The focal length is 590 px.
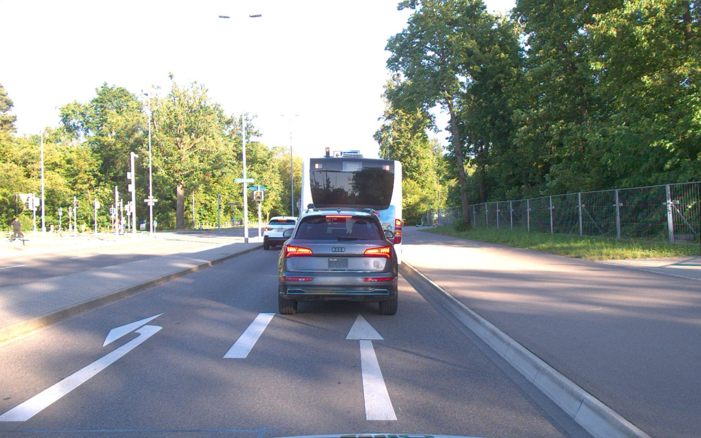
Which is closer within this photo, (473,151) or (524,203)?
(524,203)

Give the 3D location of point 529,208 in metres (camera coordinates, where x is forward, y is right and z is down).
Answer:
(32.46, 9.53, -0.35)

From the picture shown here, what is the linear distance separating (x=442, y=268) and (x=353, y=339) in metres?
7.77

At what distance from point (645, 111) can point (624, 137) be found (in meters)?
2.21

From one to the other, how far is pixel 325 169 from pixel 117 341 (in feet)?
26.4

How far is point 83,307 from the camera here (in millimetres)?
9456

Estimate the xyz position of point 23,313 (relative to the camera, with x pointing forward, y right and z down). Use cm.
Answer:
(836, -472, 133)

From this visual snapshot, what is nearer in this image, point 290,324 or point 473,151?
point 290,324

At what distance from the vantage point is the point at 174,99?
7198cm

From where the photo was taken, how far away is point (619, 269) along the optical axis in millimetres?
13353

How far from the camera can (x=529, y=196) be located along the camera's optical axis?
35182 millimetres

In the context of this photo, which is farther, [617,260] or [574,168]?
[574,168]

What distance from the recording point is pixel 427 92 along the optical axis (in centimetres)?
3966

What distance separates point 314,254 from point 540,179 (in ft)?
105

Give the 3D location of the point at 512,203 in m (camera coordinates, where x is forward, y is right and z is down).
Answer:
(37.90, 10.01, -0.74)

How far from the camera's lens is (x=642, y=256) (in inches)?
639

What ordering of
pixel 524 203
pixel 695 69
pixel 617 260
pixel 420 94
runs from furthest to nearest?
pixel 420 94 → pixel 524 203 → pixel 695 69 → pixel 617 260

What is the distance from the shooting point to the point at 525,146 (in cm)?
3647

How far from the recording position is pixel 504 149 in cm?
4143

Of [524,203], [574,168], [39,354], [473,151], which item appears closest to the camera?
[39,354]

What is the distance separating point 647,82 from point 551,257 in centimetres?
820

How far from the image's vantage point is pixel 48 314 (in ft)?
27.4

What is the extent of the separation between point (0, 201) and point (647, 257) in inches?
3099
